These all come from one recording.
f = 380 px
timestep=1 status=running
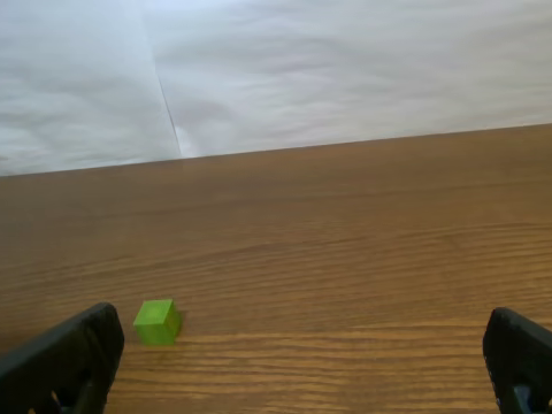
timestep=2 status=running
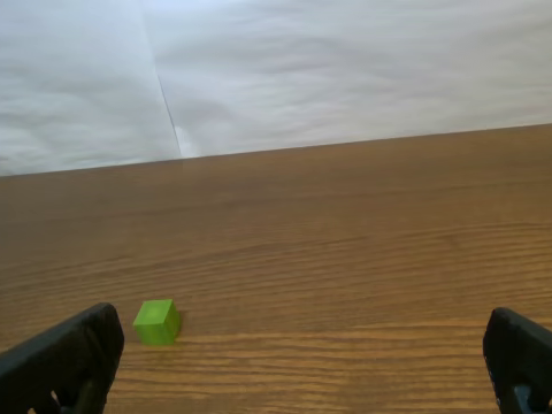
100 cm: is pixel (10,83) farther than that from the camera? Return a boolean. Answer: False
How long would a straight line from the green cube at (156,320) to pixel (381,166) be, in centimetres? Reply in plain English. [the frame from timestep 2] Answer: Roughly 37.2 cm.
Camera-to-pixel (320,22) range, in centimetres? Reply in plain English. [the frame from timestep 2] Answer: Estimated at 54.2 cm.
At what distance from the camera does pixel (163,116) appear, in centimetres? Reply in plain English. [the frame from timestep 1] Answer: Maybe 63.8 cm.
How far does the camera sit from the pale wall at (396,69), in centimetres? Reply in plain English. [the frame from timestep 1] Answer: It's 56.7 cm away.
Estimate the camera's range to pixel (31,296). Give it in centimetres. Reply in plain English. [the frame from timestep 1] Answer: It's 41.2 cm away.
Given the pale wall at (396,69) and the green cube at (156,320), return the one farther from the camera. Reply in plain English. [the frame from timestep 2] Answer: The pale wall is the farther one.
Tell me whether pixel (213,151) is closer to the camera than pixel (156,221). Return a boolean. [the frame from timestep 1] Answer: False
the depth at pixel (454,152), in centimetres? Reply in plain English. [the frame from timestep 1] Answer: Roughly 54.9 cm from the viewpoint.
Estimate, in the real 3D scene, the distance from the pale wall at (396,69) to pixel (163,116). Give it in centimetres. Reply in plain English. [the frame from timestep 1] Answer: About 38.1 cm, straight-line.
